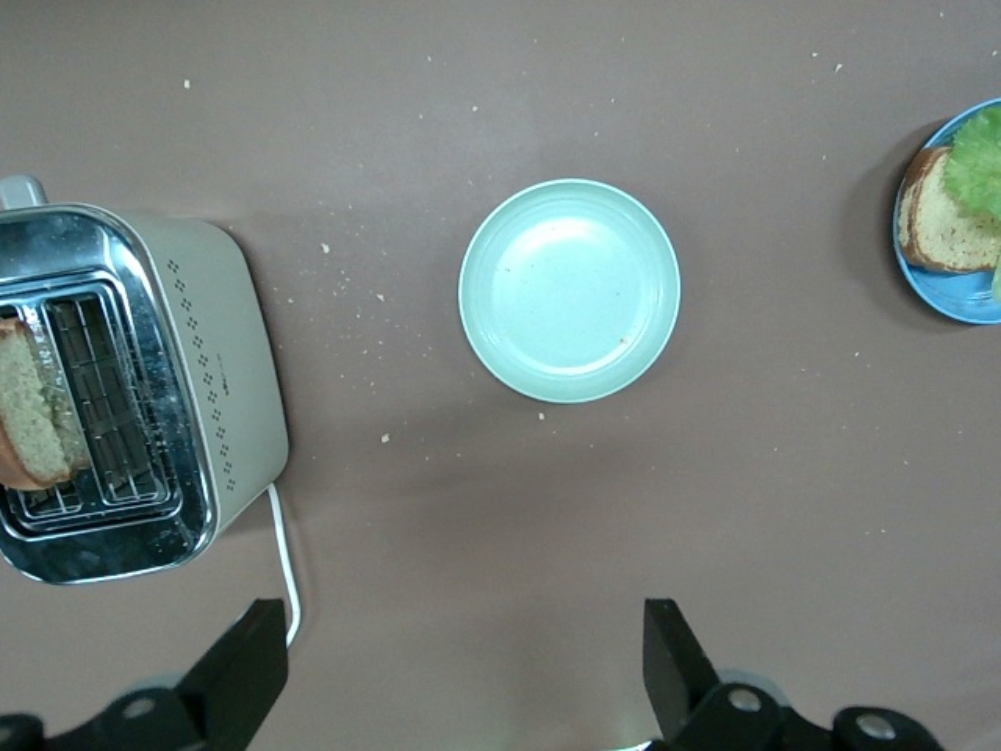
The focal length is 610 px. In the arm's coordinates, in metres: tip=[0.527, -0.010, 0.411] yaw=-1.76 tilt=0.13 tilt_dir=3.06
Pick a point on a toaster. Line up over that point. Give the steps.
Toaster: pixel (136, 304)
Spot straight below the gripper: (487, 353)
Error right in the image ≈ -0.217 m
Error up in the image ≈ 0.066 m
Image right, in the arm's axes = (cos(yaw), sin(yaw)) = (cos(-1.76), sin(-1.76)) = (-0.188, -0.982)
Image up, in the arm's axes = (-sin(yaw), cos(yaw)) = (0.982, -0.188)
Move = error right × image right + error up × image up = -0.217 × (-0.188, -0.982) + 0.066 × (0.982, -0.188) = (0.106, 0.201) m
Goal = tip + move = (0.527, -0.010) + (0.106, 0.201) = (0.633, 0.191) m
Distance to move = √(0.106² + 0.201²) = 0.227 m
Lined up to begin with (within 0.02 m)? 0.227 ≥ 0.02, so no
